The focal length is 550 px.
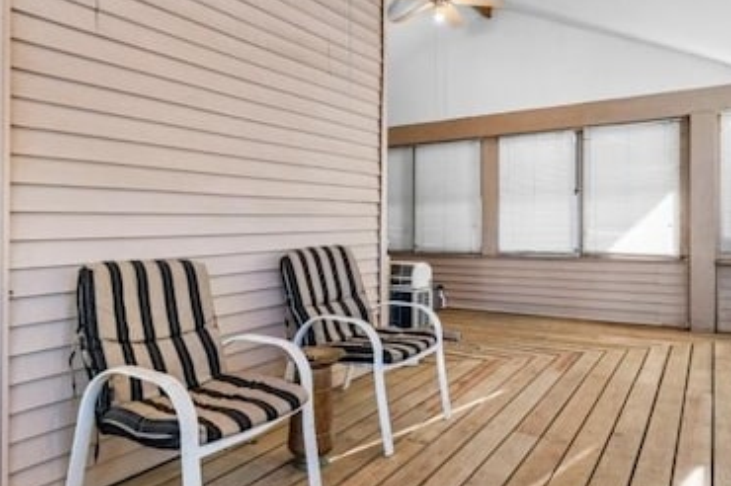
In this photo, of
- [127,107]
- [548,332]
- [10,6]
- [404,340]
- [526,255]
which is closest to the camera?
[10,6]

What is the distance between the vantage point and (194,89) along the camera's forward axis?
2.61 m

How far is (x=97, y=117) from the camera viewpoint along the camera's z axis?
221 cm

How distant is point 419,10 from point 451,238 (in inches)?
115

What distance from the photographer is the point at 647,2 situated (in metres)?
4.17

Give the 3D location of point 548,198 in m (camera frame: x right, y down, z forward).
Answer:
(2.12, -0.52, 6.32)

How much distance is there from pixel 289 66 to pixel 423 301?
2889 mm

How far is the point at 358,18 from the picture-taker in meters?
3.84

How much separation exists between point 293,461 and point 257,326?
0.81 m

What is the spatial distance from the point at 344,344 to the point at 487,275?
427 centimetres

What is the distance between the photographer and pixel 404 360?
2710mm

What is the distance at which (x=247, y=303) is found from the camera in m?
2.98

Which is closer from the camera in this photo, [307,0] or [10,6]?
[10,6]

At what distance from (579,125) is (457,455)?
4568 millimetres

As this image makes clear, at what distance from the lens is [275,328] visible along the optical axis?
3168mm

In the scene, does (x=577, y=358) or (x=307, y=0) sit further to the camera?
(x=577, y=358)

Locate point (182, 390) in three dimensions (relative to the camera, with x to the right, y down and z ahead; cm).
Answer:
(-56, 45, 172)

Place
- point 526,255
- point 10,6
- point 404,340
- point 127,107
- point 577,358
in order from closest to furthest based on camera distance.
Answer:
point 10,6
point 127,107
point 404,340
point 577,358
point 526,255

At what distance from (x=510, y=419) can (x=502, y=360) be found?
132 centimetres

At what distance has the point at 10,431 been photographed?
6.40 feet

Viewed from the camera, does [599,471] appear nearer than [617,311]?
Yes

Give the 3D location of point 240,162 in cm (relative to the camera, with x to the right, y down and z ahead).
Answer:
(-65, -42, 289)

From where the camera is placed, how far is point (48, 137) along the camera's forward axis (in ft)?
6.73
